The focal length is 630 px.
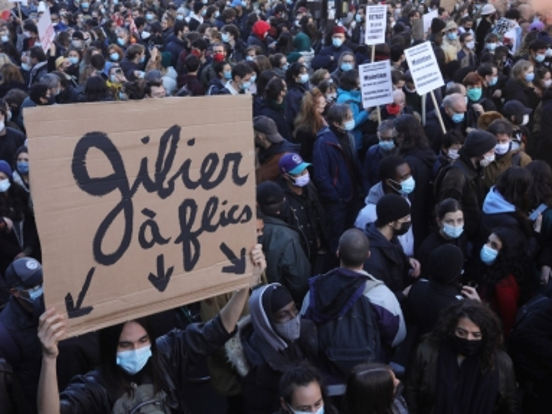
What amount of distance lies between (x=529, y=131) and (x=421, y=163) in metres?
2.19

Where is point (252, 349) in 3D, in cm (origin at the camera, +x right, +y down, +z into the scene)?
(-11, 70, 313)

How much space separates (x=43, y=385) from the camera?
94.9 inches

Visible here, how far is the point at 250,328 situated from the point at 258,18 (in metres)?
11.4

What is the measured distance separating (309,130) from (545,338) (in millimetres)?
3591

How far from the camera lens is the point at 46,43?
31.1ft

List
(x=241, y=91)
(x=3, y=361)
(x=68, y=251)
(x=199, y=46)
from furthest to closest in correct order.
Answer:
(x=199, y=46) → (x=241, y=91) → (x=3, y=361) → (x=68, y=251)

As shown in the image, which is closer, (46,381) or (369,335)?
(46,381)

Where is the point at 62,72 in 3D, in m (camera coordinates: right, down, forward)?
(-2.69, -1.70, 7.94)

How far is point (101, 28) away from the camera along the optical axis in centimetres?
1228

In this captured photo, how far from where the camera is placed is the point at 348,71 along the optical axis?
7.25 meters

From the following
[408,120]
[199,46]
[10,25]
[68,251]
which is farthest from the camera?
[10,25]

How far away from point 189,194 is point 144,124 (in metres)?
0.36

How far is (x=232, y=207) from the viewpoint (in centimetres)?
272

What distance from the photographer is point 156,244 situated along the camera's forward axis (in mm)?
2533

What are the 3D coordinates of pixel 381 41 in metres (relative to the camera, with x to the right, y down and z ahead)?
(1.31, -2.07, 7.67)

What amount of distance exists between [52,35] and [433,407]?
27.6ft

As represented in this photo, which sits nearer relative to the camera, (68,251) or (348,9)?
(68,251)

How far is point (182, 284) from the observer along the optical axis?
8.62 feet

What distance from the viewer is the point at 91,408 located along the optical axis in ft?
8.69

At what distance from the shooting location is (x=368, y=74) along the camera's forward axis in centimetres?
604

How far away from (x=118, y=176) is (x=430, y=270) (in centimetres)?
191
